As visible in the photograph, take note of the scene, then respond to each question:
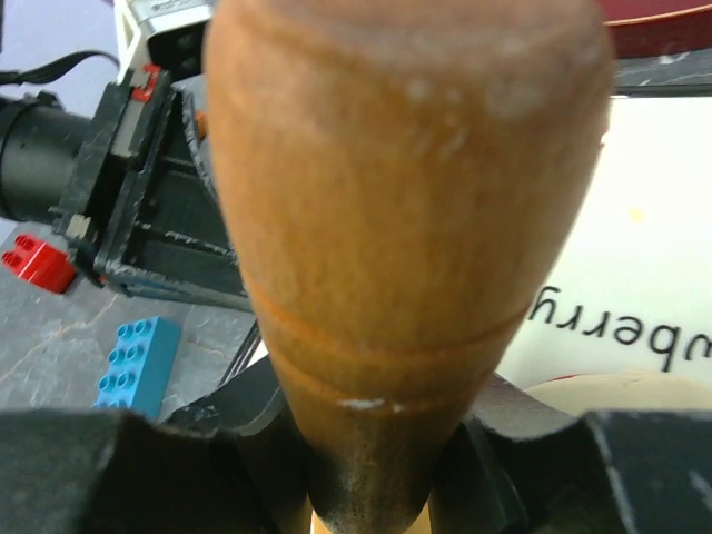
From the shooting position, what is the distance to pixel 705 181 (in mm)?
178

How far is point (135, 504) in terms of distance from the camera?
0.041m

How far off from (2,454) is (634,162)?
0.732 feet

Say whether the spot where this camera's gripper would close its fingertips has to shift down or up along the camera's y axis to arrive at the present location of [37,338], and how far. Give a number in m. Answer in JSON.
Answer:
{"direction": "down", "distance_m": 0.039}

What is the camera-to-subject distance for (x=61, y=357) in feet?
1.171

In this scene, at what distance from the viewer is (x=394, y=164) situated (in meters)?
0.040

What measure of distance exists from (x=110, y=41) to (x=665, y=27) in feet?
2.153

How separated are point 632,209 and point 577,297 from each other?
43mm

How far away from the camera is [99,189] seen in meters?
0.213

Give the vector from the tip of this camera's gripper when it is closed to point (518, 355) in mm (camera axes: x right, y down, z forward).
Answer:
(58, 17, 34)

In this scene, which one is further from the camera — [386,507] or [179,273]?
[179,273]

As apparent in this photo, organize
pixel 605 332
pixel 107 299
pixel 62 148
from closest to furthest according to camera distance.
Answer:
pixel 605 332
pixel 62 148
pixel 107 299

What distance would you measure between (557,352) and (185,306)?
227 millimetres

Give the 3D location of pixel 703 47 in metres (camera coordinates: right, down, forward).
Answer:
(0.157, -0.100, 0.209)

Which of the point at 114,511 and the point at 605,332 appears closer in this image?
the point at 114,511

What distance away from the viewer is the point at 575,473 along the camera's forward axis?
0.041 m

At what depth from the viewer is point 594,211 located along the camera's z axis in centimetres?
19.5

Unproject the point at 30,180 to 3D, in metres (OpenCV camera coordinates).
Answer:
(-0.142, -0.038, 0.215)

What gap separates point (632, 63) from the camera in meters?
0.226

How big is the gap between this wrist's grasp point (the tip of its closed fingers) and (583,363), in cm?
8.1

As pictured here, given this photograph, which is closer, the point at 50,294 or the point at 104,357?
the point at 104,357

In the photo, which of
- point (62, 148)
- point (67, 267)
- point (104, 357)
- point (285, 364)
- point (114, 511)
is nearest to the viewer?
point (114, 511)

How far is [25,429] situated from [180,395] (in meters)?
0.258

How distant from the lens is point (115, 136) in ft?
0.708

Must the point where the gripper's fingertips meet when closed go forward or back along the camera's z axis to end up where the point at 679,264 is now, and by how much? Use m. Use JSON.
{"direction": "forward", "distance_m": 0.019}

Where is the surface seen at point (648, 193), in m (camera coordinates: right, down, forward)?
(0.118, -0.030, 0.187)

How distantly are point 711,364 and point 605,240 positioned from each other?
2.30 inches
